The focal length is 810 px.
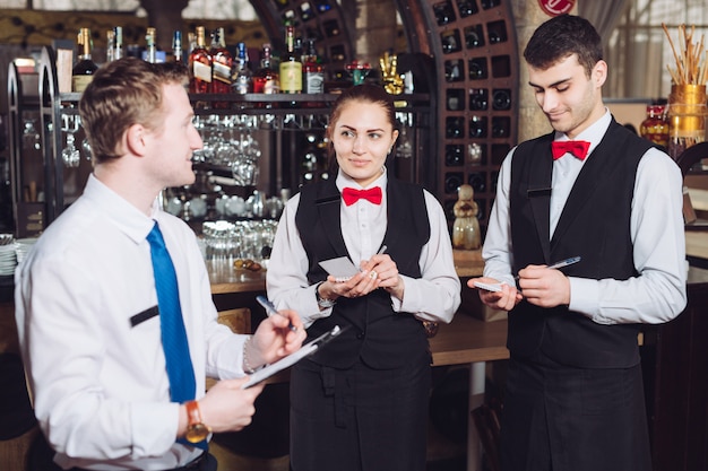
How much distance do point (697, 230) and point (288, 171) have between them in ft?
10.3

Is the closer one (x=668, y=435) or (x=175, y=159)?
(x=175, y=159)

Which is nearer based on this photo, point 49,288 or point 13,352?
point 49,288

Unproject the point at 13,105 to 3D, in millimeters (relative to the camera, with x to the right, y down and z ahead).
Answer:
(-2175, -829, 5172)

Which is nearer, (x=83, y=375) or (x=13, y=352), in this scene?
(x=83, y=375)

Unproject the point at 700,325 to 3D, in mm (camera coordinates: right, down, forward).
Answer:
(1263, 330, 2955)

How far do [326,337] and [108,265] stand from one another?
0.43m

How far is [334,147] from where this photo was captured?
2420 mm

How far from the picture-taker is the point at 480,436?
3266 millimetres

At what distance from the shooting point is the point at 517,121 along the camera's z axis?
4031 mm

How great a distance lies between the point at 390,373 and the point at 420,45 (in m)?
2.31

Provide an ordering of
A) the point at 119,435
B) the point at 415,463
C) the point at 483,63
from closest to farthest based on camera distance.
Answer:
the point at 119,435, the point at 415,463, the point at 483,63

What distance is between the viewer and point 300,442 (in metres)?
2.38

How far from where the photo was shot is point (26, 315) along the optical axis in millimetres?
1414

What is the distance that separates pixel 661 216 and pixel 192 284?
1.16 metres

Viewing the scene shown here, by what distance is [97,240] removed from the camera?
1.47 metres

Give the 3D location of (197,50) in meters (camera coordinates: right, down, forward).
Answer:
(-0.73, -0.87, 3.79)

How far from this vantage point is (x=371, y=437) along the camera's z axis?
2350 millimetres

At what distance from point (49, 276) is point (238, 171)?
319cm

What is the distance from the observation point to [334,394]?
2.34 meters

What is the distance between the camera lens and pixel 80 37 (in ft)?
12.2

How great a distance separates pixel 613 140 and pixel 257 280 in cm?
158

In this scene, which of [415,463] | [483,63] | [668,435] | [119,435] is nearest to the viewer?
[119,435]
